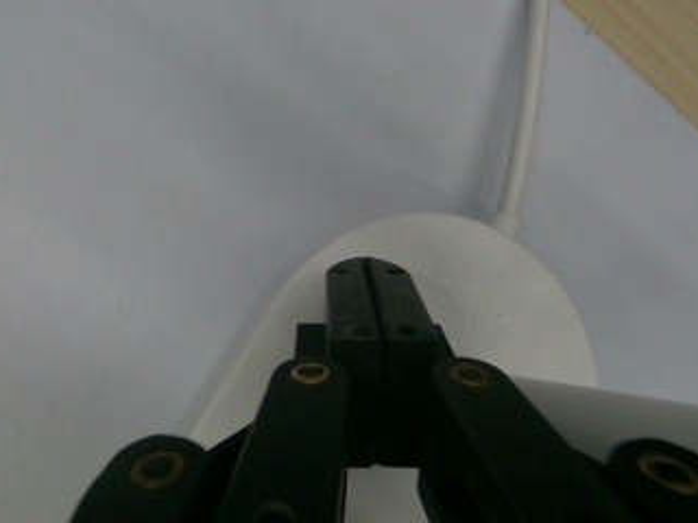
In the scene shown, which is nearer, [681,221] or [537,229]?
[537,229]

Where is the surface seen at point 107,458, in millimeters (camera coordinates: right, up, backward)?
(-64, -52, -120)

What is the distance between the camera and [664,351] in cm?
18.4

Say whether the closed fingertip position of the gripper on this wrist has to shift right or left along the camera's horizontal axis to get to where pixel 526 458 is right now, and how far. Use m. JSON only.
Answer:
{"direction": "right", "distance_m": 0.020}

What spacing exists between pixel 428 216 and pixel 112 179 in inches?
3.54

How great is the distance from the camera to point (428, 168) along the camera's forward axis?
0.536ft

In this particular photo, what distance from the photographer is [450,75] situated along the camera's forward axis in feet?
0.56

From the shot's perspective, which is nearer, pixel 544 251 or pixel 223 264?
pixel 223 264

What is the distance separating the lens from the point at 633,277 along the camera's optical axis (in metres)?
0.18

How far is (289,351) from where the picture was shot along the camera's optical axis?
116mm

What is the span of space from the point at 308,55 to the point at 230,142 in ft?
0.13

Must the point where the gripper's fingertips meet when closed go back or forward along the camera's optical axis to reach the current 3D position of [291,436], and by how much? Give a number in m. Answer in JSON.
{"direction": "back", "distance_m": 0.055}

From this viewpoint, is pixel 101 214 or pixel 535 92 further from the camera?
pixel 535 92

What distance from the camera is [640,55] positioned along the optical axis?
214 millimetres

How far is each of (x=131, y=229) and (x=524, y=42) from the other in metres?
0.16

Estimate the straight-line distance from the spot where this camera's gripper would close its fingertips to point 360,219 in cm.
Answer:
4.5

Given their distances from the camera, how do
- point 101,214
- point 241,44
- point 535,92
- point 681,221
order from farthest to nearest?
1. point 681,221
2. point 535,92
3. point 241,44
4. point 101,214

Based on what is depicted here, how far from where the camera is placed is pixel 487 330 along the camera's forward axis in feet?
0.44

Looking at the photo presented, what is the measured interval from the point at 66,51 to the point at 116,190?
0.04 m

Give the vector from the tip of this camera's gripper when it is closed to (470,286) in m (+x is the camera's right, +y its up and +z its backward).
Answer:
(0.033, -0.001, -0.022)

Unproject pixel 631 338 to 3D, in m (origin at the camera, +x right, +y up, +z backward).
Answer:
(0.102, -0.028, -0.180)

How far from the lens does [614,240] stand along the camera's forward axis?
18.4 centimetres

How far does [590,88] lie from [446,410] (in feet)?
0.55

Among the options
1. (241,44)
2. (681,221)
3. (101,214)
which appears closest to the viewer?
(101,214)

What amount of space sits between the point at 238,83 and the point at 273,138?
20mm

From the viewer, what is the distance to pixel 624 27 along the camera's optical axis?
214 mm

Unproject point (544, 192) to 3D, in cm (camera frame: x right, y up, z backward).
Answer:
(7.0, 2.5, -17.7)
